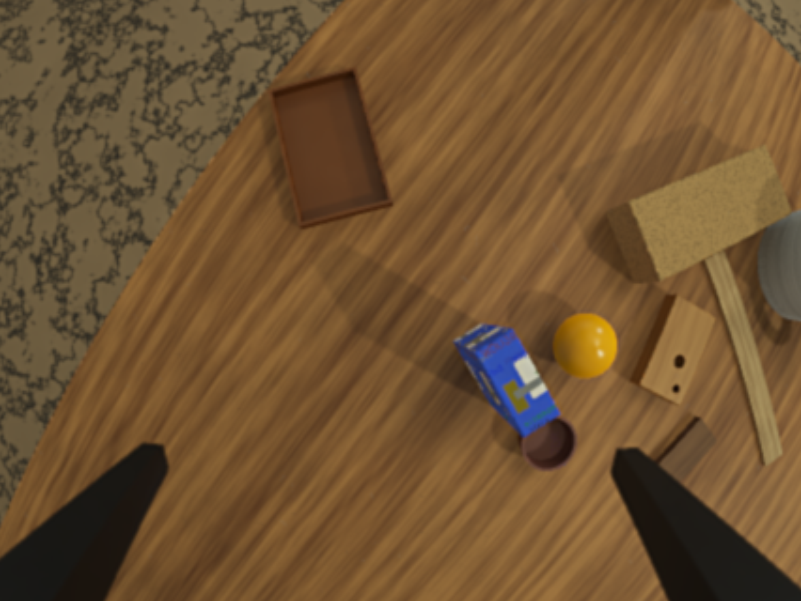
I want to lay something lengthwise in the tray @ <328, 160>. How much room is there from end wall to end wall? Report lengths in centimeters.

9

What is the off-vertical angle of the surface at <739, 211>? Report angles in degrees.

90

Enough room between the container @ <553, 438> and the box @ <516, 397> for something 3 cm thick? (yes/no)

No

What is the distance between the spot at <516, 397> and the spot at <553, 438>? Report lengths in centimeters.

10

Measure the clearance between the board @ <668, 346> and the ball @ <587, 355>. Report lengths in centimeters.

3

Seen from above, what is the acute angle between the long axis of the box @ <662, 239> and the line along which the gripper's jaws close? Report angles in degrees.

23

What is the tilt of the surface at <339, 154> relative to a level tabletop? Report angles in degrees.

0

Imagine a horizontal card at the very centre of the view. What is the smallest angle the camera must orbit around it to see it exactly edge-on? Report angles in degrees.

89

